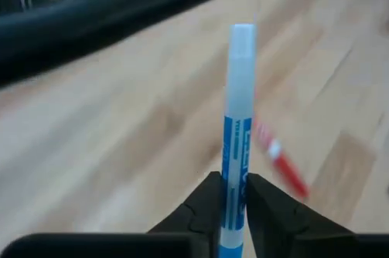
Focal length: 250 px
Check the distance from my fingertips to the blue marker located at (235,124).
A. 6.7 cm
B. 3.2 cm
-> B. 3.2 cm
